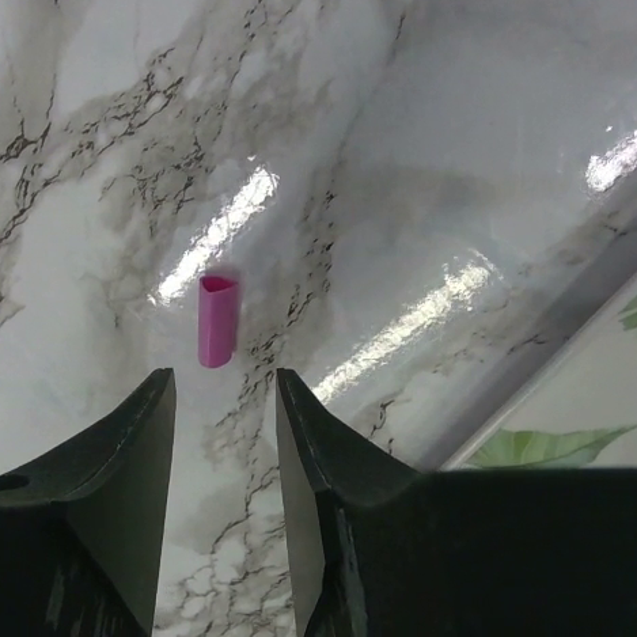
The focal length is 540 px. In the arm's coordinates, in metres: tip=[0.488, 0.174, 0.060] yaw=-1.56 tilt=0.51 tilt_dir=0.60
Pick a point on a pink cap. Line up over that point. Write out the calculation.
Pink cap: pixel (217, 289)
Spot straight below the gripper: (262, 323)
Offset right in the picture ≈ -0.015 m
Offset up in the picture ≈ 0.011 m
Picture right, in the arm's axes = (cos(yaw), sin(yaw)) = (cos(-1.56), sin(-1.56)) = (0.011, -1.000)
Picture up, in the arm's axes = (-sin(yaw), cos(yaw)) = (1.000, 0.011)
Move = offset right · picture right + offset up · picture up = -0.015 · (0.011, -1.000) + 0.011 · (1.000, 0.011) = (0.011, 0.015) m
Goal = tip + move = (0.488, 0.174) + (0.011, 0.015) = (0.499, 0.189) m
Distance to move = √(0.011² + 0.015²) = 0.019 m
Already lined up (within 0.02 m)? 0.019 < 0.02, so yes
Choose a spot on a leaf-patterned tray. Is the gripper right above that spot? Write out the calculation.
Leaf-patterned tray: pixel (601, 406)
Spot straight below the gripper: (262, 323)
Offset right in the picture ≈ 0.106 m
Offset up in the picture ≈ -0.013 m
Picture right, in the arm's axes = (cos(yaw), sin(yaw)) = (cos(-1.56), sin(-1.56)) = (0.011, -1.000)
Picture up, in the arm's axes = (-sin(yaw), cos(yaw)) = (1.000, 0.011)
Move = offset right · picture right + offset up · picture up = 0.106 · (0.011, -1.000) + (-0.013) · (1.000, 0.011) = (-0.012, -0.106) m
Goal = tip + move = (0.488, 0.174) + (-0.012, -0.106) = (0.476, 0.068) m
Distance to move = √((-0.012)² + (-0.106)²) = 0.107 m
Lined up (within 0.02 m)? 0.107 ≥ 0.02, so no
